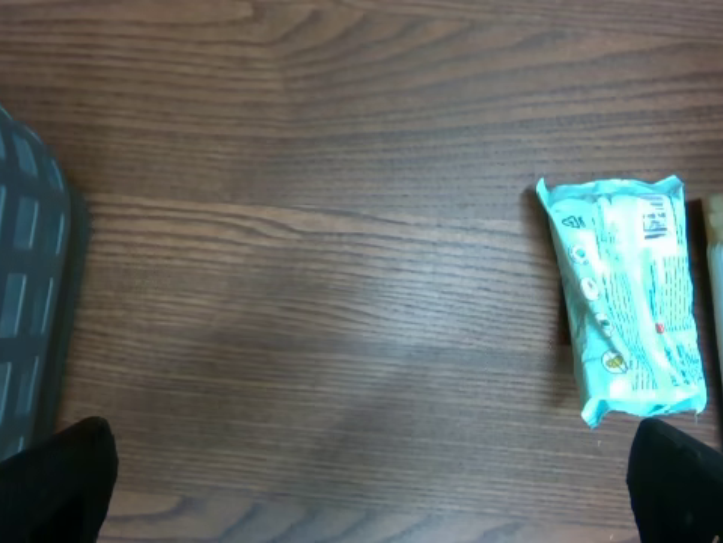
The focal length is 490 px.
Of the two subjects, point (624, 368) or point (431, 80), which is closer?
point (624, 368)

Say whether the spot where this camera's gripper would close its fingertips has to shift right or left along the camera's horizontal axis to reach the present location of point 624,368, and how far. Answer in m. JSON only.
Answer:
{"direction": "right", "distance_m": 0.128}

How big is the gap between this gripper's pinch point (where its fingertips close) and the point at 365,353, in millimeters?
176

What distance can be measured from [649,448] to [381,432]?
19.7cm

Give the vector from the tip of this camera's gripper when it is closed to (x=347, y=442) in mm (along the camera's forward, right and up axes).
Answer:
(171, -7, -59)

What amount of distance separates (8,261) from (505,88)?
26.4cm

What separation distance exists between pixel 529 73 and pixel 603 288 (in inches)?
5.30

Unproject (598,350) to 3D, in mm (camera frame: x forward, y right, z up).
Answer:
(240, 117, -39)

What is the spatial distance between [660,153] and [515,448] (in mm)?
190

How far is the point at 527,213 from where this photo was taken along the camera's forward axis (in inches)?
10.97

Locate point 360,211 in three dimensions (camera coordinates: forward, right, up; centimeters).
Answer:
(27.8, 0.0, 3.4)

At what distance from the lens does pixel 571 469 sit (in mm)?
265

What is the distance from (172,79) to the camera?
0.938 ft

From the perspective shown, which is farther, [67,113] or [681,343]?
[67,113]

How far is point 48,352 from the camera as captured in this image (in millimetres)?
251

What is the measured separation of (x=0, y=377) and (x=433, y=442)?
204 millimetres

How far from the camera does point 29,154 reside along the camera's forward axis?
20.4 cm

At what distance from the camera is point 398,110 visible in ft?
0.933

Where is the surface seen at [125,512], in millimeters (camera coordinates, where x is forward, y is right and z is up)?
(263, -128, -130)

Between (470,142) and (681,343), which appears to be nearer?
(681,343)

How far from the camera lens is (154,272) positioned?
0.275 meters

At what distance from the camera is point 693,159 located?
0.282 meters

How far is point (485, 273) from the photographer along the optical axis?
10.83 inches

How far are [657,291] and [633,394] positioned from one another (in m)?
0.055

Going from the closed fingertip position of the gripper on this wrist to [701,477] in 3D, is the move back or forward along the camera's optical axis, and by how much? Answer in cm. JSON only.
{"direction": "back", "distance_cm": 2.5}
